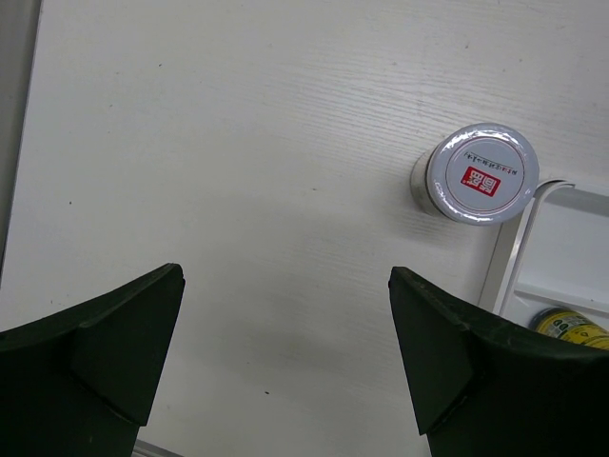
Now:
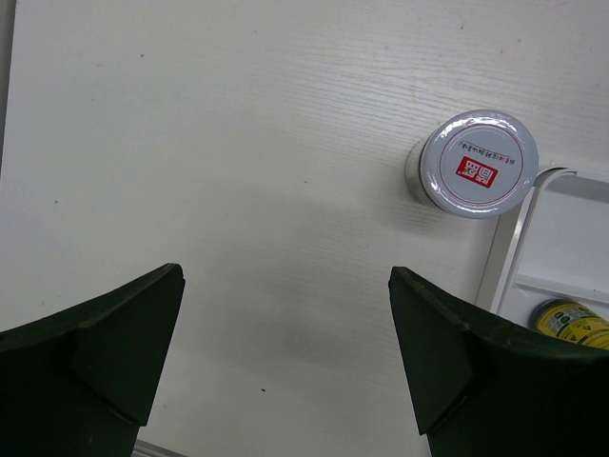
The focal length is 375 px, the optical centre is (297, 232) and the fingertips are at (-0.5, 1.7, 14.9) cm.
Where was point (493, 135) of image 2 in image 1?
[496, 147]
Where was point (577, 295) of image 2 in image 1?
[575, 304]
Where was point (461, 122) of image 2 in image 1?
[467, 134]
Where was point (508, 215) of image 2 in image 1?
[510, 224]
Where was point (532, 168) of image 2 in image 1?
[533, 180]
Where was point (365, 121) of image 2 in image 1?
[373, 132]
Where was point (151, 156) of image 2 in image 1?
[162, 163]
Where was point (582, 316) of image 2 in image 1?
[580, 323]
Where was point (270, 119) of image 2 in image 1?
[281, 128]
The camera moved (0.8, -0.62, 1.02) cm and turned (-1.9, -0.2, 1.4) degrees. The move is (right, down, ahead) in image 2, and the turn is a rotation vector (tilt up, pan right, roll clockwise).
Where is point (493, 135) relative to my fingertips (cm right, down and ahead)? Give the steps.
Same point in image 1: (496, 147)
Lens distortion: small
Corrected for the turn = (496, 147) rotated by (1.9, 0.2, -1.4) degrees = (497, 129)
Disparity in y = 129 - 135 = -6 px, too small to triangulate
Estimated depth ~ 20.4 cm
Right of the camera = (x - centre x) * depth / focal length = (493 - 297) * 20.4 / 375 = 10.7 cm
Down from the camera = (y - centre y) * depth / focal length = (135 - 232) * 20.4 / 375 = -5.3 cm
Offset = (right, down, depth) - fingertips = (10.7, -5.3, 20.4) - (-0.5, 1.7, 14.9) = (11.2, -7.0, 5.5) cm
Between the fingers? no
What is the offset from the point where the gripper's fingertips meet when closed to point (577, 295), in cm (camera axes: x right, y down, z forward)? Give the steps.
Same point in image 1: (575, 304)
Lens distortion: small
Corrected for the turn = (575, 304) rotated by (1.9, 0.2, -1.4) degrees = (577, 285)
Disparity in y = 285 - 295 = -10 px
Pixels from centre = 285 - 232 = 53 px
Depth = (focal length * move down - pixels from centre * move ahead) / disparity = (375 * (-0.62) - 53 * 1.02) / (-10) = (-232.5 - 54.06) / (-10) = -286.56 / (-10) = 28.7 cm
Right of the camera ~ 21.8 cm
Down from the camera ~ 4.9 cm
Offset = (right, down, depth) - fingertips = (21.8, 4.9, 28.7) - (-0.5, 1.7, 14.9) = (22.3, 3.2, 13.8) cm
Between the fingers? no
